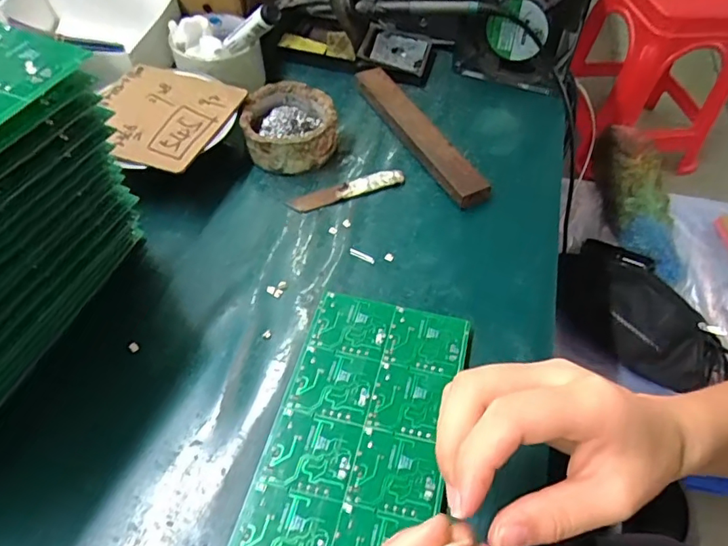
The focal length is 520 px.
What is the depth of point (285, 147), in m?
0.446
